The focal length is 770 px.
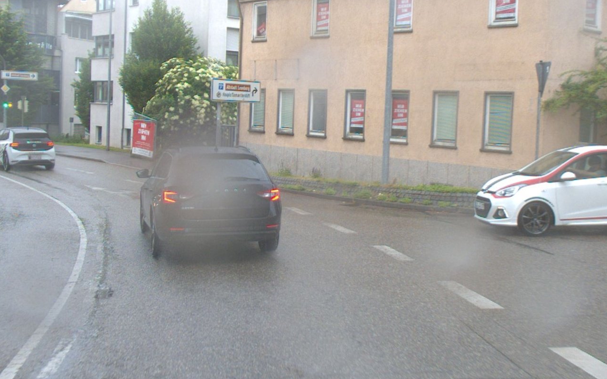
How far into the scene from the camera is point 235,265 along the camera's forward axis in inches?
385

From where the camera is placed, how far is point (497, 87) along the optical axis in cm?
2020

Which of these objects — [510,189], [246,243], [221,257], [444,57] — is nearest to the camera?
[246,243]

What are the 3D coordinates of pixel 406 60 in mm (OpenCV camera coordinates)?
(3083, -3639, 22594)

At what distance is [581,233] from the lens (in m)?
13.4

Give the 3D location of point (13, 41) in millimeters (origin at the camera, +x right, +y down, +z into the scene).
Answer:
(-25397, -12323, 67029)

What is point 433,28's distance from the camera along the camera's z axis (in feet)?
71.5

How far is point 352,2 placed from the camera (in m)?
24.2

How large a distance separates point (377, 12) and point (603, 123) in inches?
289

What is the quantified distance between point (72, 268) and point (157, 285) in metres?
1.83

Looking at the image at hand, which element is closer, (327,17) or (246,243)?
(246,243)

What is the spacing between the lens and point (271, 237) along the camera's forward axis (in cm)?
979

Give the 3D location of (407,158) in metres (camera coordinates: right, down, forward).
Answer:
(3.08, -0.89, 22.67)

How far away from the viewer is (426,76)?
868 inches

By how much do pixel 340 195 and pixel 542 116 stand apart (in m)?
5.45

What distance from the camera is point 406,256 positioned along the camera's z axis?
1066cm

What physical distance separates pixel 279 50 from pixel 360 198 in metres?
9.91

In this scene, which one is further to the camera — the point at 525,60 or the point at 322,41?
the point at 322,41

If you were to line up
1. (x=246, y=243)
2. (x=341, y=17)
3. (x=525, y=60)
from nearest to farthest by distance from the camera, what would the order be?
1. (x=246, y=243)
2. (x=525, y=60)
3. (x=341, y=17)

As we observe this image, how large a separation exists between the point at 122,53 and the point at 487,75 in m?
33.8

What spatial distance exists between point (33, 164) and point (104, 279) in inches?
804

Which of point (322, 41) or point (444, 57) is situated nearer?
point (444, 57)

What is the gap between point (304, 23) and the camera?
2605 centimetres
